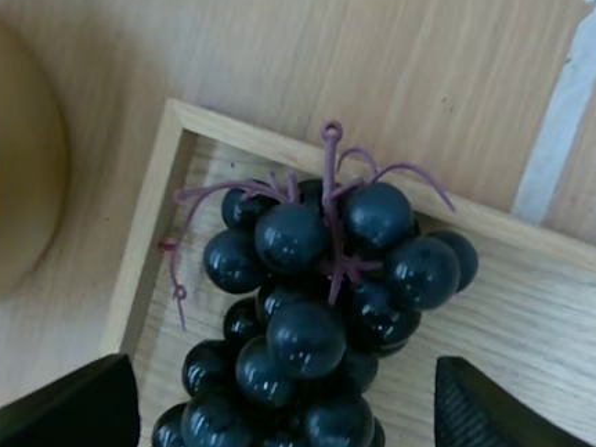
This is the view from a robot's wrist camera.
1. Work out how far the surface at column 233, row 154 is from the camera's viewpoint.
20.0 centimetres from the camera.
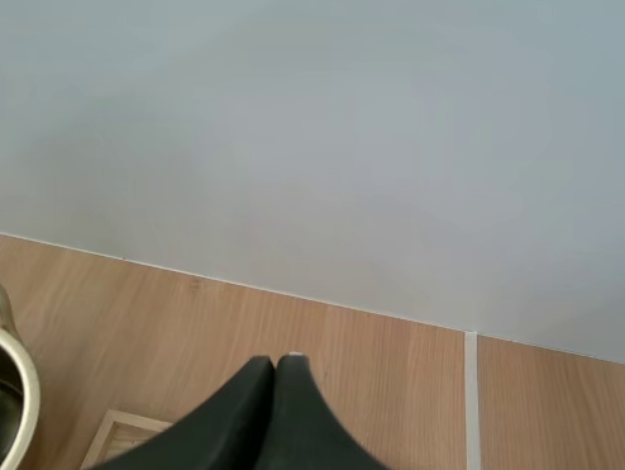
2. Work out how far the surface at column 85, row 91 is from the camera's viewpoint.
34.3 centimetres from the camera.
